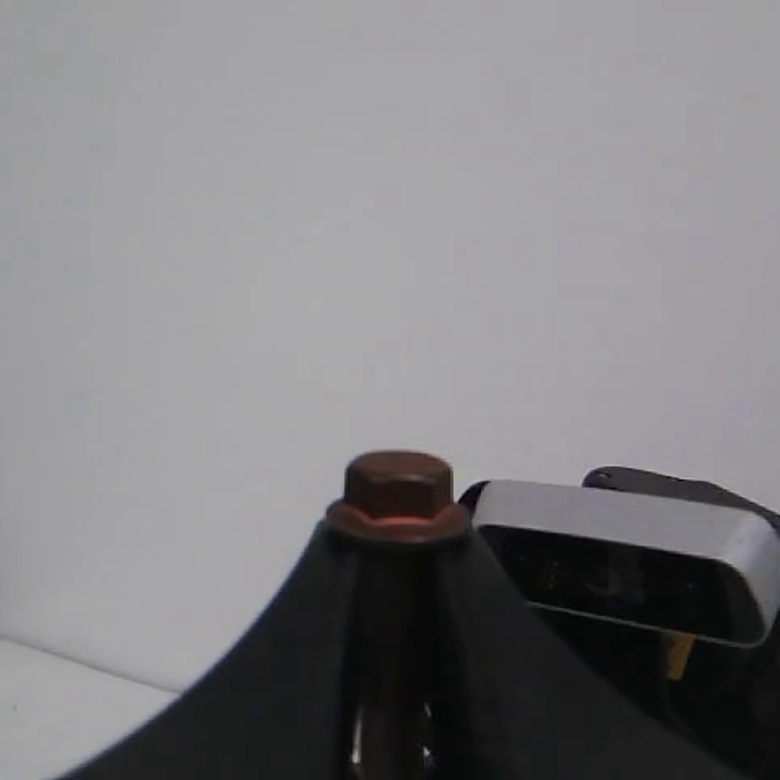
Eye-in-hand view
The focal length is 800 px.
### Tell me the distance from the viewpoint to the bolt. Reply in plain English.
Its depth is about 10.8 cm.

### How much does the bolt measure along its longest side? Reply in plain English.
It's about 1.5 cm long.

